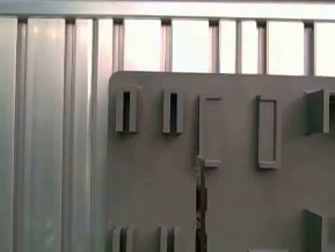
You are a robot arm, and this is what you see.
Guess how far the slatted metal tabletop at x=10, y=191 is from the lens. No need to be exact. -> roughly 37 cm
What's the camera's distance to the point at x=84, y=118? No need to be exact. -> roughly 38 cm
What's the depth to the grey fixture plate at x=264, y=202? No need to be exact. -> roughly 37 cm
